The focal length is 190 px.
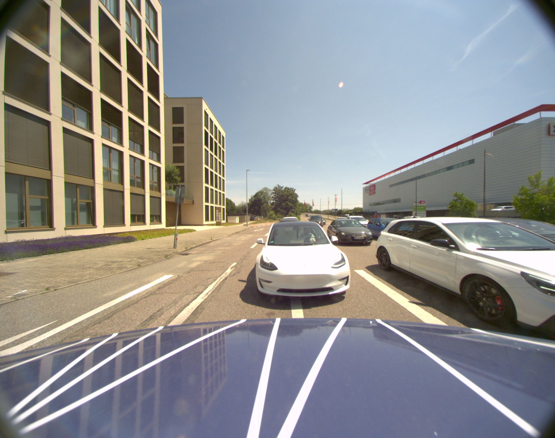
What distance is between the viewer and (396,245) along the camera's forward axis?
4752mm

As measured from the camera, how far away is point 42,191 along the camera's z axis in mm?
12044

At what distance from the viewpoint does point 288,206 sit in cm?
7559

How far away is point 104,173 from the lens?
52.5 ft

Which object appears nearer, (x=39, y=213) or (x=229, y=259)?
(x=229, y=259)

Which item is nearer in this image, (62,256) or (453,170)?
(62,256)

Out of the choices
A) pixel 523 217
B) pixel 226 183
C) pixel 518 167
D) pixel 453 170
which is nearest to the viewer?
pixel 523 217

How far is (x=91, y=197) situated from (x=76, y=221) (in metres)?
2.07

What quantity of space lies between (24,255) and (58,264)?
4.66 ft

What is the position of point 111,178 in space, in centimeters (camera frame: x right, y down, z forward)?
(-1395, -354, 1624)

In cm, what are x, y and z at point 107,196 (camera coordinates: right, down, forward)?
(-1393, -198, 1585)

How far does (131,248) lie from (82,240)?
4060 millimetres

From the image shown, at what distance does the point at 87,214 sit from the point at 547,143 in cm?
9306

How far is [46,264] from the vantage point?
742 centimetres

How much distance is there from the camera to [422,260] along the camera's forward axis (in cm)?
381

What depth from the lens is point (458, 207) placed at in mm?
37351

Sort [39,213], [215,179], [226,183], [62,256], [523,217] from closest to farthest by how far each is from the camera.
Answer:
[62,256]
[39,213]
[523,217]
[215,179]
[226,183]

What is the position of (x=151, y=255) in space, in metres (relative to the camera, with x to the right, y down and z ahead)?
(-6.19, 1.68, 9.49)

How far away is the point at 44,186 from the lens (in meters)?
12.0

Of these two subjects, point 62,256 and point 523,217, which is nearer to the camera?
point 62,256

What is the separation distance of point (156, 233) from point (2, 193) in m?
8.54

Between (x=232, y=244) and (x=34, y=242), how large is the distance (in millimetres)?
10480

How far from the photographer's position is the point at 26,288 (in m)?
5.14
